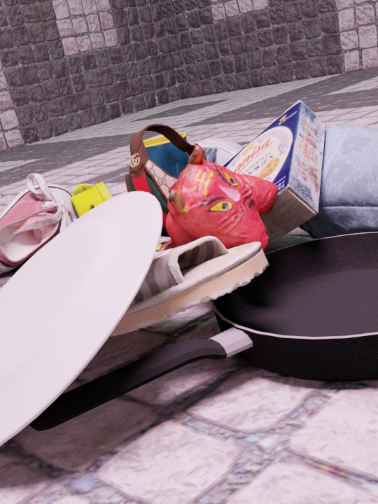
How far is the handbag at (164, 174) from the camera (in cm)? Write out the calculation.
Edges: (168, 125), (141, 191)
Actual size: about 8.7 cm
Apparent size = sqrt((168 - 141)^2 + (191 - 125)^2) = 71 px
Focal length: about 640 px
Depth = focal length * actual size / apparent size = 640 * 8.7 / 71 = 78.4 cm
